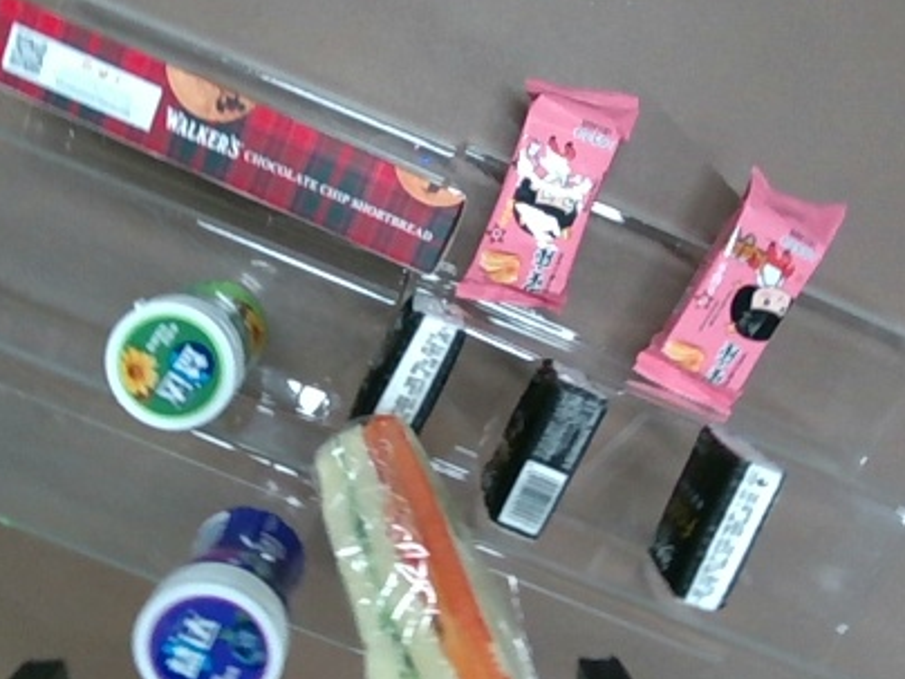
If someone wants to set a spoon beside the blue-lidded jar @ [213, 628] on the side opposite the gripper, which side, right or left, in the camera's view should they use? left
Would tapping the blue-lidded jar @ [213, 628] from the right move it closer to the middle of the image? no
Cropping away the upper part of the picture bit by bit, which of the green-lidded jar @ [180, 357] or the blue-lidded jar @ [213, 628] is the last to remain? the blue-lidded jar
